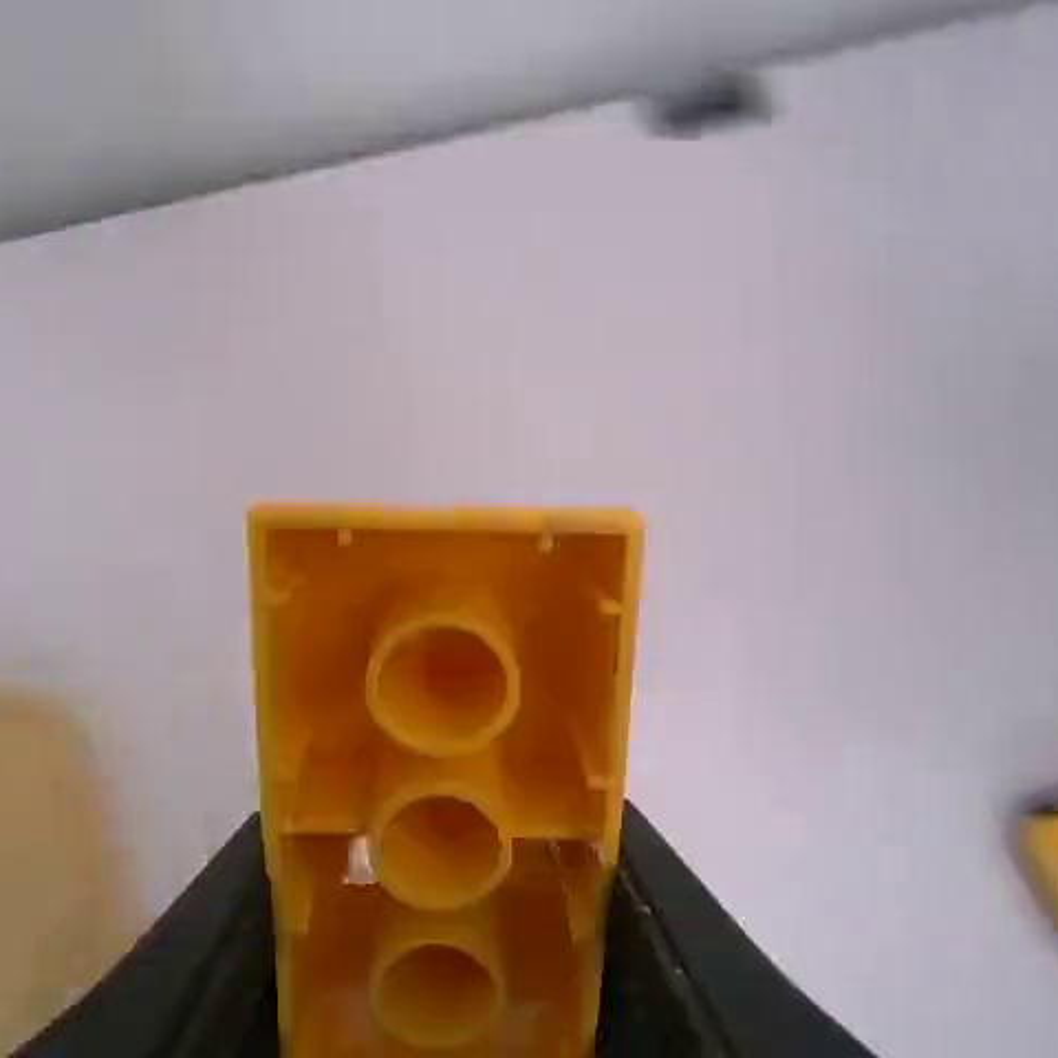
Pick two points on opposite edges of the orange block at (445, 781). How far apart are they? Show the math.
Real size ≈ 3.2 cm
Edge pixels: (261, 781), (624, 781)
Size in pixels = 624 - 261 = 363 px
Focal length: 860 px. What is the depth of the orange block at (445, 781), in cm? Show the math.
Depth = focal length * real size / size in pixels = 860 * 3.2 / 363 = 7.6 cm
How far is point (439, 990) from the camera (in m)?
0.083
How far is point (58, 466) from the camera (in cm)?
34.6
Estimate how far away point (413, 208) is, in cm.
39.8
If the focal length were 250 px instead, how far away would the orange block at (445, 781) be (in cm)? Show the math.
Depth = focal length * real size / size in pixels = 250 * 3.2 / 363 = 2.2 cm
